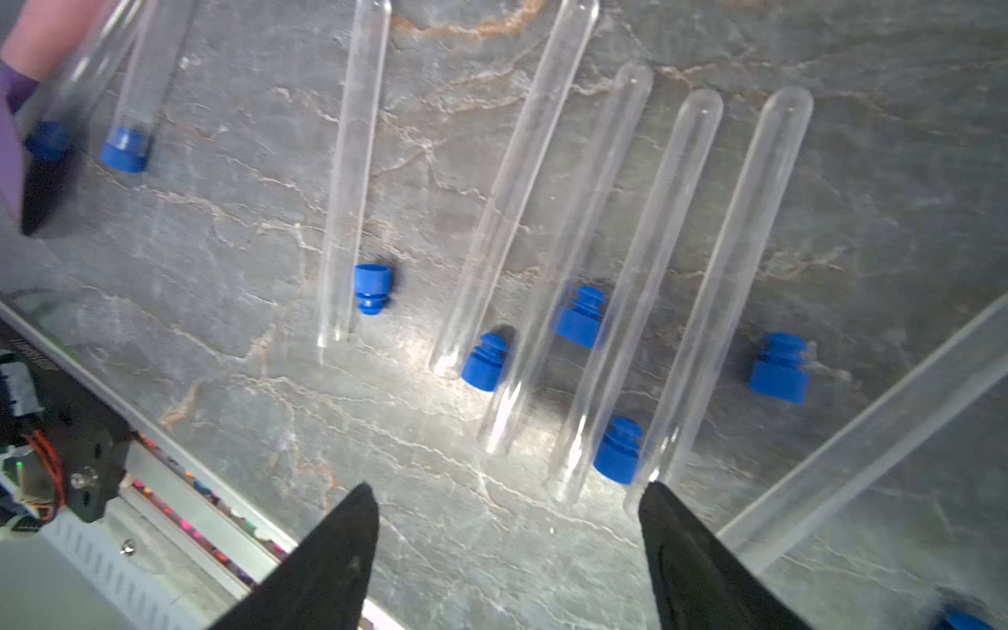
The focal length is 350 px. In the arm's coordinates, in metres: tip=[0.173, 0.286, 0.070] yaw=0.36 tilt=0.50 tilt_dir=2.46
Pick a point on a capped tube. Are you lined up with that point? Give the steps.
Capped tube: at (142, 75)
Where the gripper would land: (545, 426)
Gap right in the picture ≈ -0.234 m
Gap up in the picture ≈ 0.166 m
Picture right, in the arm's axes = (cos(yaw), sin(yaw)) = (cos(0.36), sin(0.36)) = (0.936, 0.352)
Picture up, in the arm's axes = (-sin(yaw), cos(yaw)) = (-0.352, 0.936)
Move = gap right × picture right + gap up × picture up = -0.234 × (0.936, 0.352) + 0.166 × (-0.352, 0.936) = (-0.277, 0.073) m
New position = tip + move = (0.173, 0.286) + (-0.277, 0.073) = (-0.104, 0.359) m
Length of the move = √((-0.277)² + 0.073²) = 0.286 m
Lined up (within 0.02 m)? 0.286 ≥ 0.02, so no
